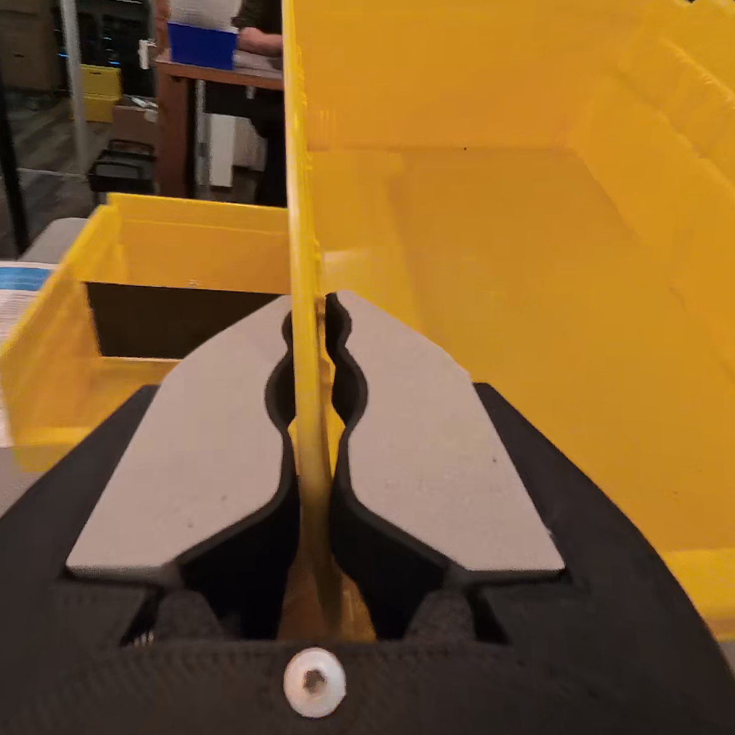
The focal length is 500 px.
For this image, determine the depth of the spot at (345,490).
7.4 cm
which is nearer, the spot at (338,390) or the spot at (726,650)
the spot at (338,390)
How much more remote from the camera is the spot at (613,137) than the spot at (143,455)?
22.6 cm
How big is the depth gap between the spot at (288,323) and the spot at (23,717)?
6.5 cm
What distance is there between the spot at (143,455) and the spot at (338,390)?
4.1 cm
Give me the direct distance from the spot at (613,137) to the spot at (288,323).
28.0 cm
